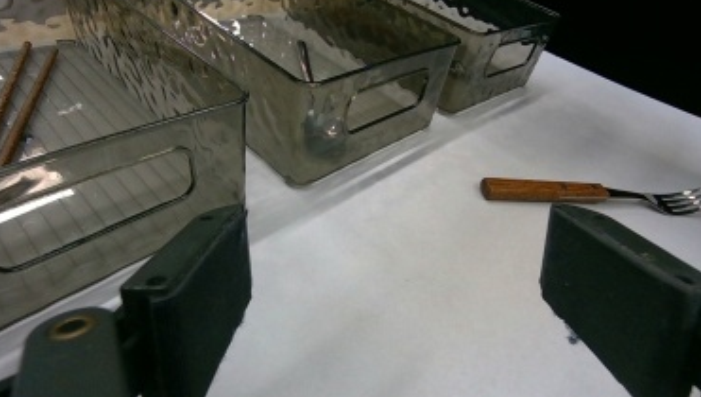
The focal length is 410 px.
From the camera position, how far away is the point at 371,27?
14.48 inches

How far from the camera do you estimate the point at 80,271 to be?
0.612 feet

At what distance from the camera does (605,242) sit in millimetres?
79

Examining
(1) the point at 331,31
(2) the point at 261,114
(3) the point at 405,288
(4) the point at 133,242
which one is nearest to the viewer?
(4) the point at 133,242

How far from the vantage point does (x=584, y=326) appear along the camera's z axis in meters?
0.086

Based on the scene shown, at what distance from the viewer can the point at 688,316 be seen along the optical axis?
2.51 inches

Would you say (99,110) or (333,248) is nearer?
(333,248)

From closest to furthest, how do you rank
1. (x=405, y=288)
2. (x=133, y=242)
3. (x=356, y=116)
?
(x=133, y=242)
(x=405, y=288)
(x=356, y=116)

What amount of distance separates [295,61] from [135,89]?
6.02 inches

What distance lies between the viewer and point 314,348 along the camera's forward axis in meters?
0.193

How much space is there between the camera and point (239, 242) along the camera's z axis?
0.094 metres

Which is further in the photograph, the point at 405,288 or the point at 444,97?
the point at 444,97

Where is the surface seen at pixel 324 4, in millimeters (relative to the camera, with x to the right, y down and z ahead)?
(-26, -194, 411)

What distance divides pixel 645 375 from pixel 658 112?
51.0cm

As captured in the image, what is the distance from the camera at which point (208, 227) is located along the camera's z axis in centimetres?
8.7

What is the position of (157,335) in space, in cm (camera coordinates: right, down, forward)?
(-3.0, 2.2, 6.5)

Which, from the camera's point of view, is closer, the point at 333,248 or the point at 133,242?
the point at 133,242

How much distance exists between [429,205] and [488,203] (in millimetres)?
46

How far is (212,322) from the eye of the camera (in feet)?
0.261

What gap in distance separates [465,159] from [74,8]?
1.092ft

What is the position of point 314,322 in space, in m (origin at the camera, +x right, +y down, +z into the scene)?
(-0.018, 0.061, 0.203)

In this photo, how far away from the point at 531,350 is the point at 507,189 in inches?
4.68

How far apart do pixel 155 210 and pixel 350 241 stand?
0.106 metres
